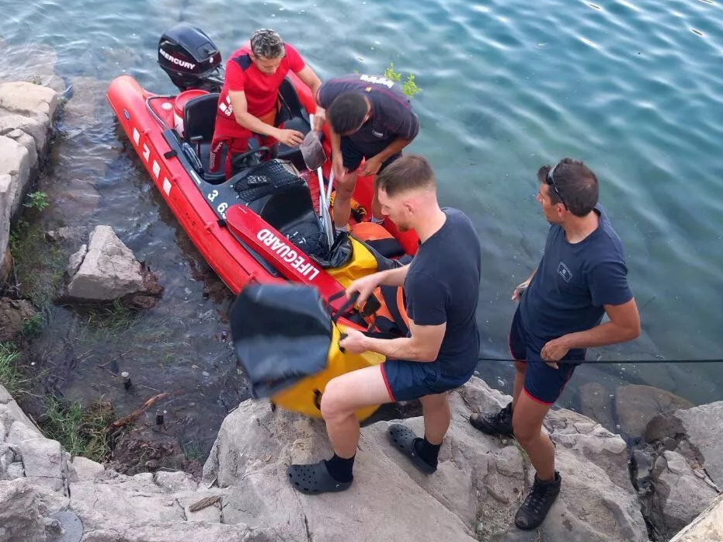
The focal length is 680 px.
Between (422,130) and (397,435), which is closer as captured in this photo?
(397,435)

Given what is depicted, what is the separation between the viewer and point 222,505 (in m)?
3.32

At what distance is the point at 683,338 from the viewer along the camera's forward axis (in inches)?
239

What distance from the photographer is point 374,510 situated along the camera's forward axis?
10.9 ft

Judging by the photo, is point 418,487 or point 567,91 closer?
point 418,487

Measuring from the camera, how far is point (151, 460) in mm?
4416

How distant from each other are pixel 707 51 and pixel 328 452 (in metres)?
8.42

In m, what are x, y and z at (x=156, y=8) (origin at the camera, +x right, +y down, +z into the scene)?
(-3.08, -3.95, 10.05)

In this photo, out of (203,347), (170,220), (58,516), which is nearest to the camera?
(58,516)

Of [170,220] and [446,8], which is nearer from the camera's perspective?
[170,220]

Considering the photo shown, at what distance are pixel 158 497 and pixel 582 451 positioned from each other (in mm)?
2652

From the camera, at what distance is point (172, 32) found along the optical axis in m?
6.77

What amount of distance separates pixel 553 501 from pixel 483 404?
0.89 meters

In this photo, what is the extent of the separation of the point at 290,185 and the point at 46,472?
119 inches

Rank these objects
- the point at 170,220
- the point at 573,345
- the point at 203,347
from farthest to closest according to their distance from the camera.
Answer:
the point at 170,220 > the point at 203,347 > the point at 573,345

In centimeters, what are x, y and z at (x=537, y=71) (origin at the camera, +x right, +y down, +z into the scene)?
(226, -257, 889)

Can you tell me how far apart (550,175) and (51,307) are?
422cm

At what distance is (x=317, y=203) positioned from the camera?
19.2 feet

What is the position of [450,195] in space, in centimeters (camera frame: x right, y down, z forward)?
(92, -79, 716)

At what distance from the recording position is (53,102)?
780 cm

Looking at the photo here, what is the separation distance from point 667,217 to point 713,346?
5.32 ft

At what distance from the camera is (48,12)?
32.4 feet

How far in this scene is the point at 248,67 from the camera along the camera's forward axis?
5.32 m
